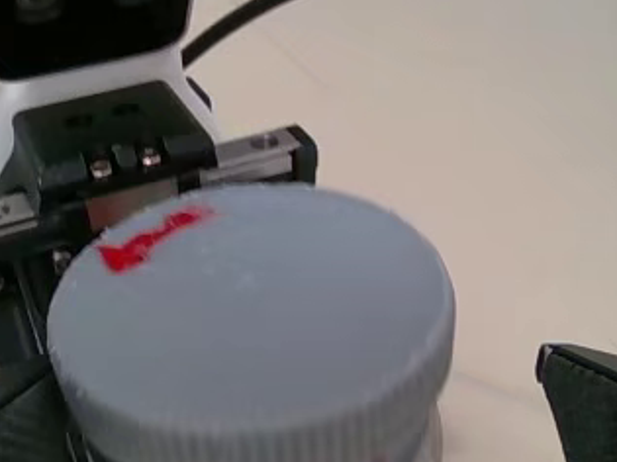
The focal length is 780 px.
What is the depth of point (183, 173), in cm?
15.3
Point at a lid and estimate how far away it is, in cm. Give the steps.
Pixel: (247, 327)
Endpoints: (49, 335), (453, 335)
Size in the image = 453 − 49 = 404 px
Real size ≈ 4.7 cm
Distance from the camera = focal length × real size / size in the image = 780 × 4.7 / 404 = 9.1 cm
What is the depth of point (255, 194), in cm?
11.4
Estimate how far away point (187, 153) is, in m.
0.151
